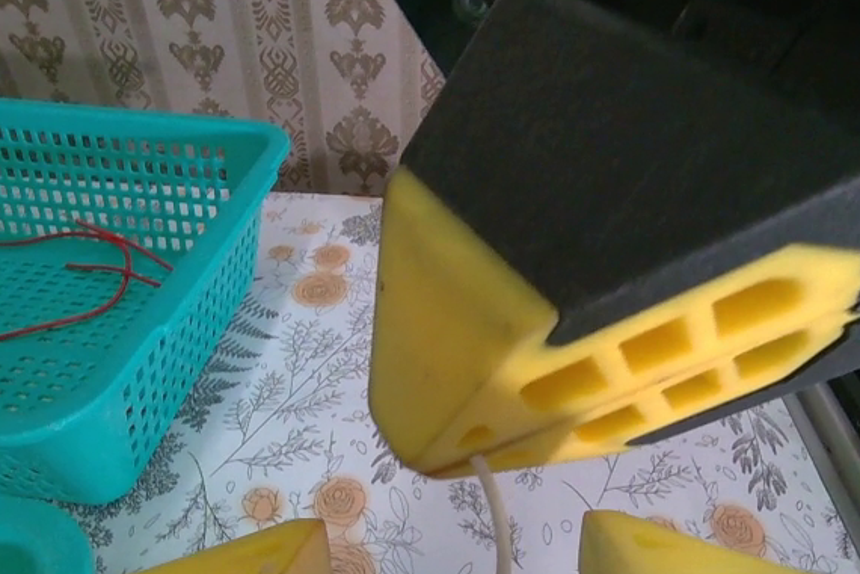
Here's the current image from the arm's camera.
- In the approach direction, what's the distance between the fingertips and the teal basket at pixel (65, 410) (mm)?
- around 101 mm
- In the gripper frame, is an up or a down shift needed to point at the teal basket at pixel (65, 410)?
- down
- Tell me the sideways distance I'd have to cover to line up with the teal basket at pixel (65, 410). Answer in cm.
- left 13.4 cm
